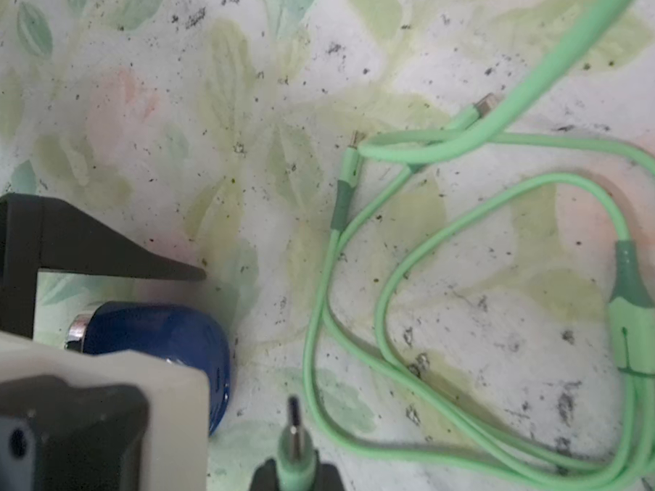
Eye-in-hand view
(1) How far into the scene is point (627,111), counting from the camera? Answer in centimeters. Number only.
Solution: 17.5
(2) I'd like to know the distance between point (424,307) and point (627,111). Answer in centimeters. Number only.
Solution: 9.7
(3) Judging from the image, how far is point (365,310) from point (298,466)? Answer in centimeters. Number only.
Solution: 11.8
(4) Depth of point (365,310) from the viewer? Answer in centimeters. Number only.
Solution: 20.1
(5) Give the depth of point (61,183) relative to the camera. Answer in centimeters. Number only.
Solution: 24.1
